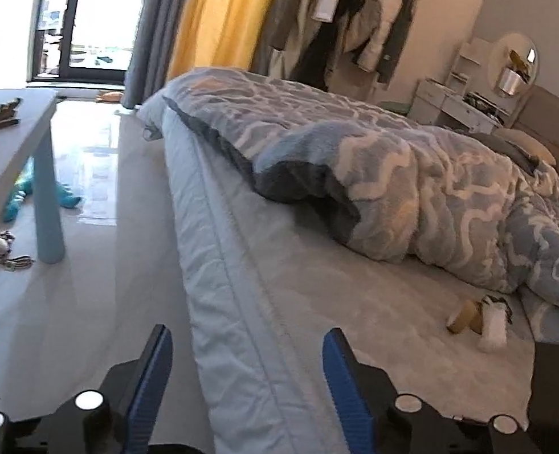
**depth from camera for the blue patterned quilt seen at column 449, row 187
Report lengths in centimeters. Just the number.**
50.7

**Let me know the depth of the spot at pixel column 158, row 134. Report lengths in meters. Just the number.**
1.342

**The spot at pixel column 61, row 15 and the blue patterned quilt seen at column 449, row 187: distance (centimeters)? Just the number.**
224.5

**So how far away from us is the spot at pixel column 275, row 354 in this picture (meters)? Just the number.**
0.332

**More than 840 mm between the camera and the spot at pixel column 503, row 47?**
Yes.

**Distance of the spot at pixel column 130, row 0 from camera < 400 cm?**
Yes.

